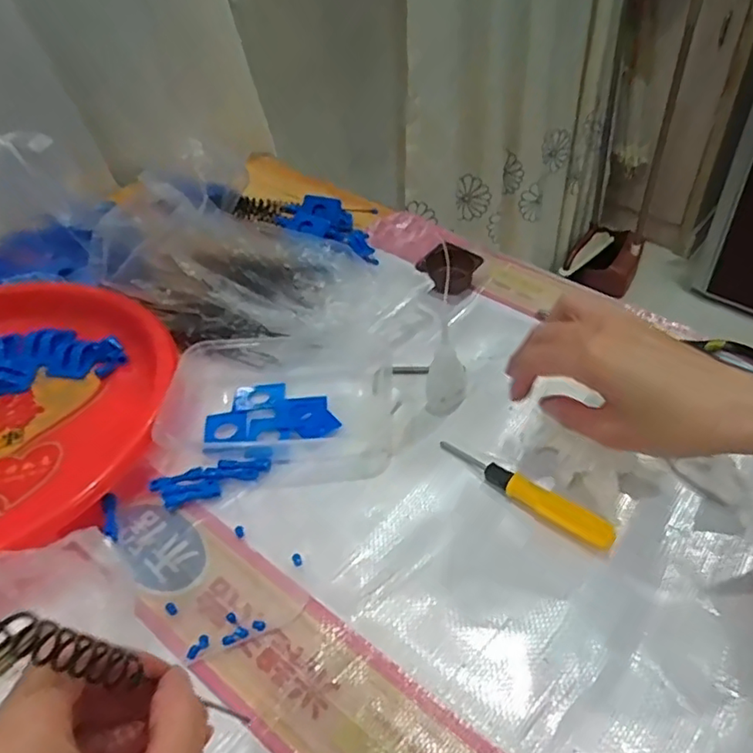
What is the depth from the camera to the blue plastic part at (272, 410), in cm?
47.8
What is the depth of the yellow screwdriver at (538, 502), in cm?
42.6
